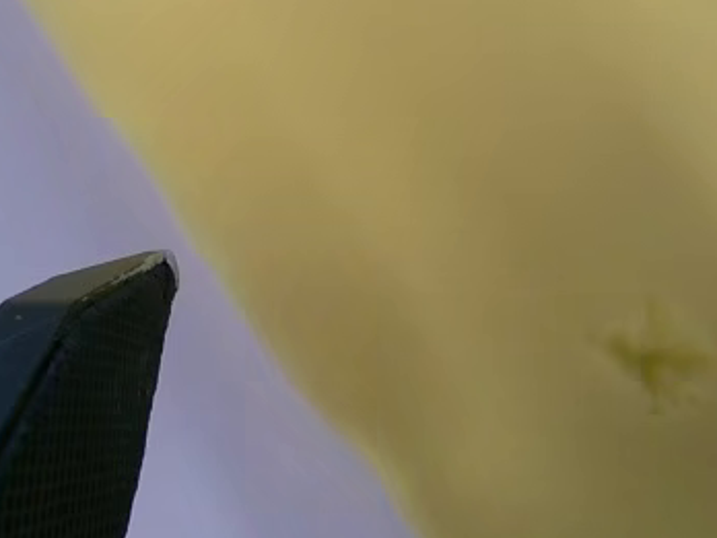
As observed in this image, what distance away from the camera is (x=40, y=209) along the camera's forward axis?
0.21 metres

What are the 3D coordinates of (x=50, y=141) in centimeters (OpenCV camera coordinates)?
(-8.0, -3.3, 21.0)

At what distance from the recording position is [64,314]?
7.3 centimetres

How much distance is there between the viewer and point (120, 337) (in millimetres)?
83

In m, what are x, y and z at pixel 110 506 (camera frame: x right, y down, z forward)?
(-0.024, 0.023, 0.081)

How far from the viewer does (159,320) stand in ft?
0.32

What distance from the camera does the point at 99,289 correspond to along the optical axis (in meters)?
0.08

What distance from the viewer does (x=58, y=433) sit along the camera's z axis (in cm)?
6.8

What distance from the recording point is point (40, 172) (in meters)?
0.21

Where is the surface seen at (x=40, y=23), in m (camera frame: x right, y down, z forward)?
(-0.086, -0.066, 0.217)

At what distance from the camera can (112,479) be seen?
3.20 inches

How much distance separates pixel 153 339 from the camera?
95 millimetres
